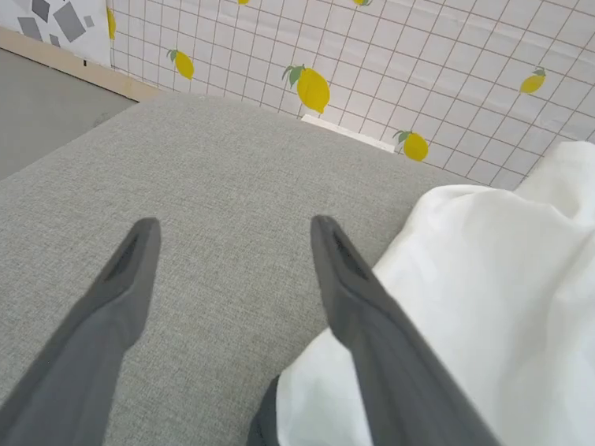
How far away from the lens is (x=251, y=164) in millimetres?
334

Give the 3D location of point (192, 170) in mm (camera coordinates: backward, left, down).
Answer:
(-309, 86, -43)

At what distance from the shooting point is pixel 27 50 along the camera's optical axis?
1.041 metres

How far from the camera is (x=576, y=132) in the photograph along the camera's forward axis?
80.8 centimetres

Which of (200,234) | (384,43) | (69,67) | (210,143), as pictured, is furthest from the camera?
(69,67)

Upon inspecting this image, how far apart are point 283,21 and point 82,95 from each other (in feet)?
2.028

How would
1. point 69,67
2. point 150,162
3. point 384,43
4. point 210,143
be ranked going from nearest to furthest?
point 150,162
point 210,143
point 384,43
point 69,67

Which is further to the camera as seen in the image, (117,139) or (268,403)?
(117,139)

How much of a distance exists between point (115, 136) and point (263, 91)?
2.199 ft

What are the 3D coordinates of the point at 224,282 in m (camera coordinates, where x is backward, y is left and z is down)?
(-0.231, 0.044, 0.036)

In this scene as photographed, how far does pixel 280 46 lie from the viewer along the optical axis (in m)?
0.868

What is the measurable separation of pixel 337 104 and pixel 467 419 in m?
0.903

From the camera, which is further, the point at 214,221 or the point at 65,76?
the point at 65,76

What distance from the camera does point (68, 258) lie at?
8.40 inches

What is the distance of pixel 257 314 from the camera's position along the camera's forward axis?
221 millimetres

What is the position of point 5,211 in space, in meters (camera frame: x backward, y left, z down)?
(-0.226, 0.192, -0.007)

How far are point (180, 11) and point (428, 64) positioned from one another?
566 mm

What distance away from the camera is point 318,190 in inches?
12.80

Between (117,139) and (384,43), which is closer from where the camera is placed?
(117,139)

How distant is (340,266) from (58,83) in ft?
4.106

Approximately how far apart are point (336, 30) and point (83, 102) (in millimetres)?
704

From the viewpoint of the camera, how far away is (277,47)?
2.860 ft

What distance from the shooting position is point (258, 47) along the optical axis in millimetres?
882
